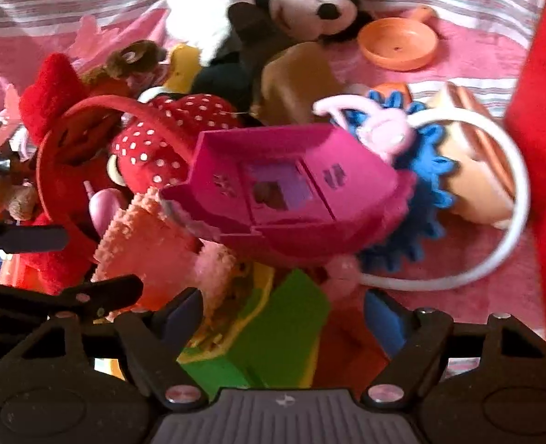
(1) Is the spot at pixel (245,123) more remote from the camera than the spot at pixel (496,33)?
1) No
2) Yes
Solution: 1
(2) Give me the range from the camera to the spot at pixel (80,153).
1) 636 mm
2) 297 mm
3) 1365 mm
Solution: 2
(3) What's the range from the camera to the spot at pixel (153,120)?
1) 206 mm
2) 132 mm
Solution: 1
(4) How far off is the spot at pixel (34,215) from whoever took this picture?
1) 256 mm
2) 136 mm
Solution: 1
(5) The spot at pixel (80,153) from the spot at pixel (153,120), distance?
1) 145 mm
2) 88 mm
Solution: 1
